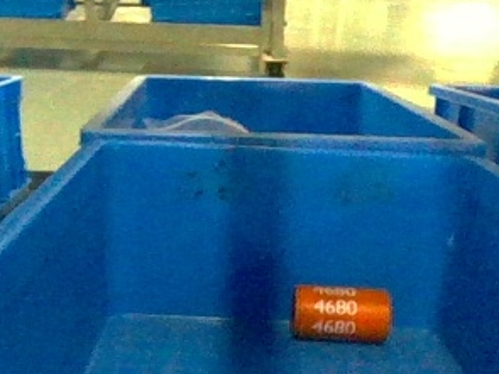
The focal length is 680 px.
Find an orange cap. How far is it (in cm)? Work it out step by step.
Location: (340, 310)
Endpoints: (294, 310), (393, 317)
Size in the image = √((393 − 294)² + (317 − 310)²) = 99 px
Actual size ≈ 8.2 cm
Depth = focal length × actual size / size in the image = 680 × 8.2 / 99 = 56.3 cm
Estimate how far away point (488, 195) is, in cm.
50.3
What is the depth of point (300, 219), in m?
0.574
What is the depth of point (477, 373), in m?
0.497
